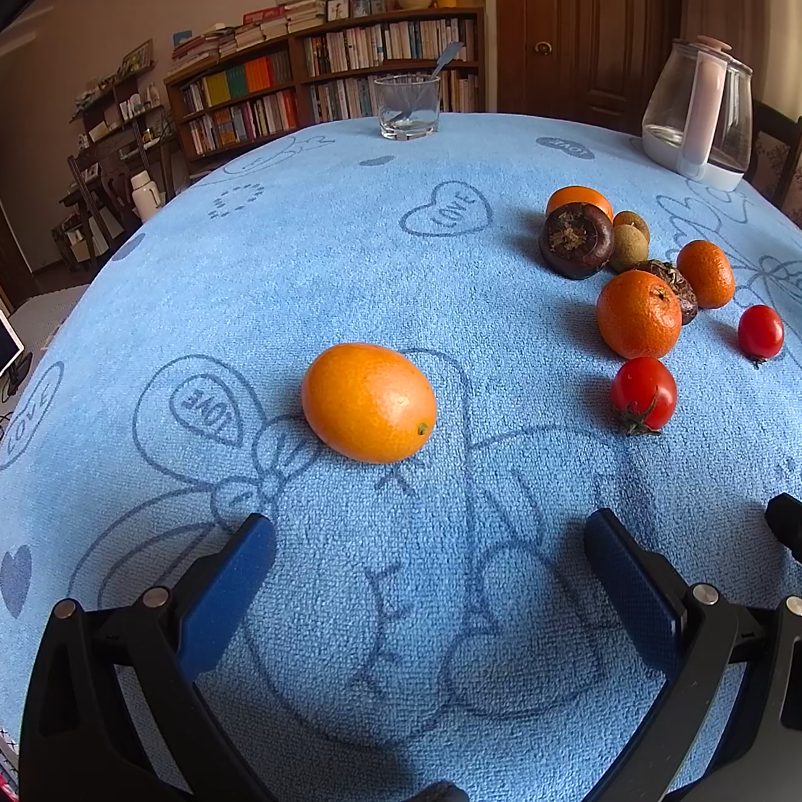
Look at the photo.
I'm about to grab the lone kumquat seen at (369, 411). How wide is it?
4.2 cm

From the table seen at (372, 260), how far is the lone kumquat seen at (369, 411)?
Around 12.1 cm.

What distance is the table seen at (372, 260) from the camera at?
Depth: 19.5 cm.

